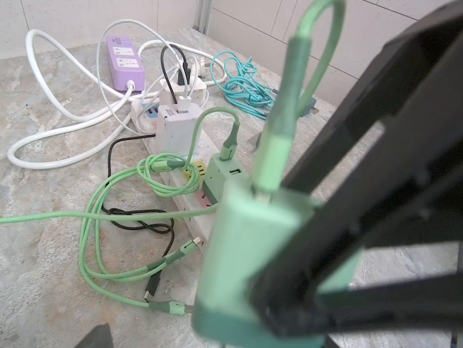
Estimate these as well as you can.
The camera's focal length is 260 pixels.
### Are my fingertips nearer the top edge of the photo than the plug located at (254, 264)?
No.

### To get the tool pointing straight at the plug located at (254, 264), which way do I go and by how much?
Just 0.015 metres right and 0.038 metres up.

